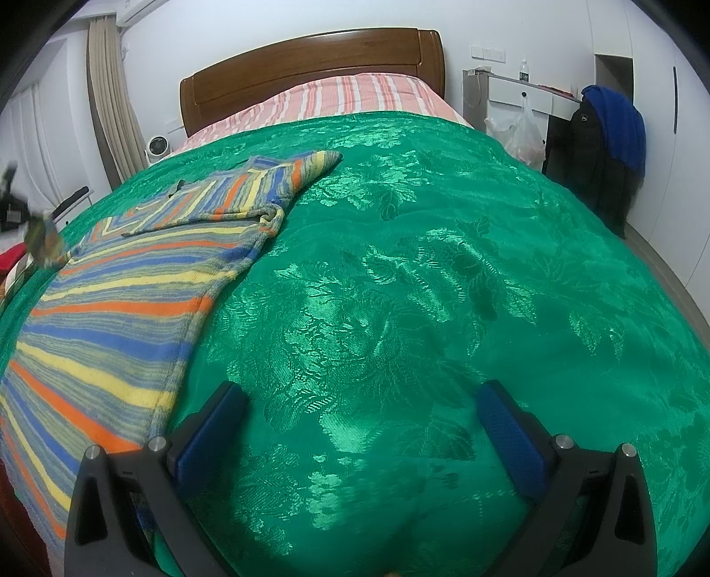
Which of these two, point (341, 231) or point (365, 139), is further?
point (365, 139)

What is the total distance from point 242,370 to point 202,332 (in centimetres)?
3.8

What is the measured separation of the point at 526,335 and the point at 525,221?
0.110m

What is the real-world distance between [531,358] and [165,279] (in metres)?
0.221

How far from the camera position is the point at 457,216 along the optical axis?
0.176 metres

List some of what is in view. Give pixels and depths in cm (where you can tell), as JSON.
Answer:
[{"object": "pink striped sheet", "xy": [355, 96], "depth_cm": 106.3}, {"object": "wooden headboard", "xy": [311, 62]}, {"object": "green bedspread", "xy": [400, 266], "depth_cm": 14.9}, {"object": "plastic bag", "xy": [524, 133], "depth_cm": 105.8}, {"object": "blue garment", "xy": [617, 124]}, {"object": "small knit sweater", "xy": [133, 289], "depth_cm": 15.7}]

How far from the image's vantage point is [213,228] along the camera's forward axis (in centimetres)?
21.7

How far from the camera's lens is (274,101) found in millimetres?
1194

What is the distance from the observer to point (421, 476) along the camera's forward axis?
0.073 m

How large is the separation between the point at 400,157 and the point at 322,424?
12.00 inches

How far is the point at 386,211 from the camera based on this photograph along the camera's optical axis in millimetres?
201

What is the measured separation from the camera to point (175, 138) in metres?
1.528

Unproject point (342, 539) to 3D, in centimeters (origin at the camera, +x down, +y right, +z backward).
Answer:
(7.1, -0.5, -6.0)

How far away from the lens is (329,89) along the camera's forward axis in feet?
3.581

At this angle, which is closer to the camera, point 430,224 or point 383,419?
point 383,419

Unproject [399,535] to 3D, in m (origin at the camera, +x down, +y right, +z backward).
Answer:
(0.070, 0.013, -0.060)

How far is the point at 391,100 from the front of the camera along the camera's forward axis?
3.413 feet

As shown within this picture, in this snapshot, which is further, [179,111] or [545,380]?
[179,111]
